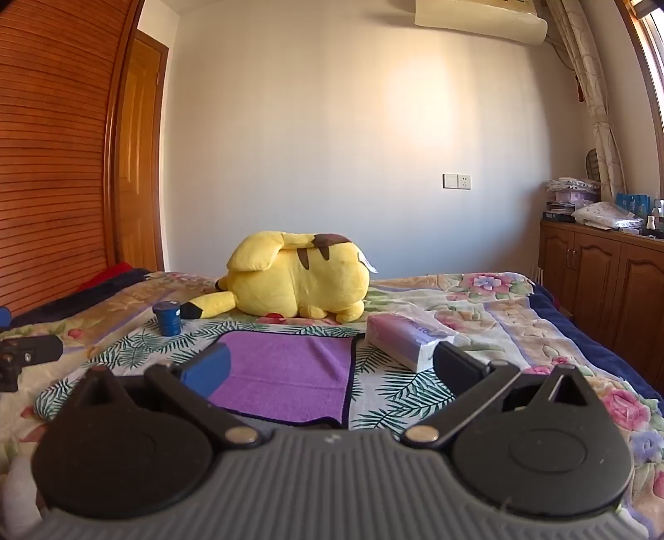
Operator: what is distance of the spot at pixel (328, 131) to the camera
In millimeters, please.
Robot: 1633
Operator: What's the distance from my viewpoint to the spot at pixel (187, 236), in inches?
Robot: 74.0
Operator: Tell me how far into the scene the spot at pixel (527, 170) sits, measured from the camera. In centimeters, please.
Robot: 151.2
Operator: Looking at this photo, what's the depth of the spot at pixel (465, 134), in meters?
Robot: 1.533
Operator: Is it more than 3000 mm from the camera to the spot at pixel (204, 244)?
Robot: nope
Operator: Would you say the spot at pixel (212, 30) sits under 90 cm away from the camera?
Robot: nope
